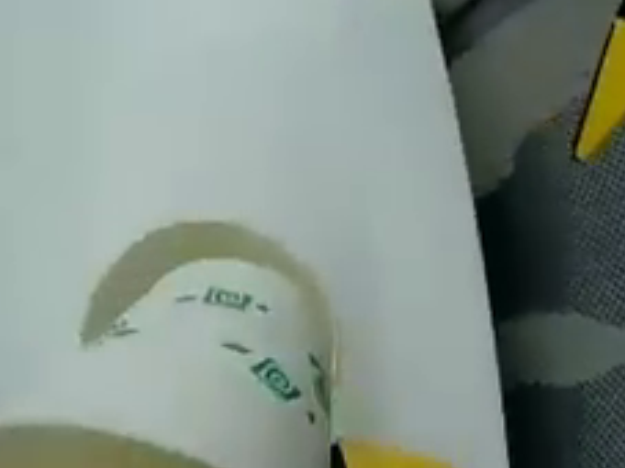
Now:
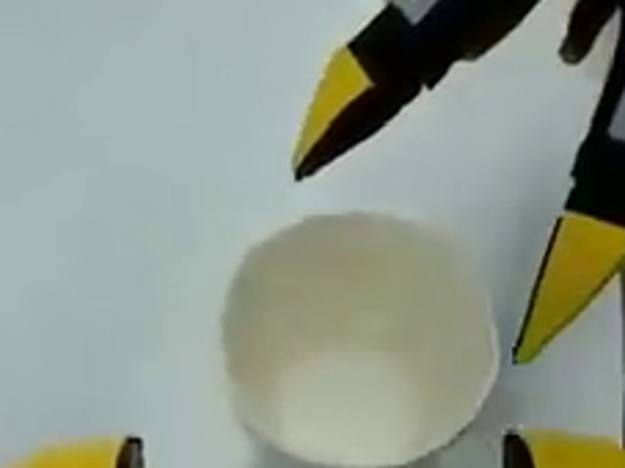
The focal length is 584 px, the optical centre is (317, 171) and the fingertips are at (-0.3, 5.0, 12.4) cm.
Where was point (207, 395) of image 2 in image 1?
[114, 328]
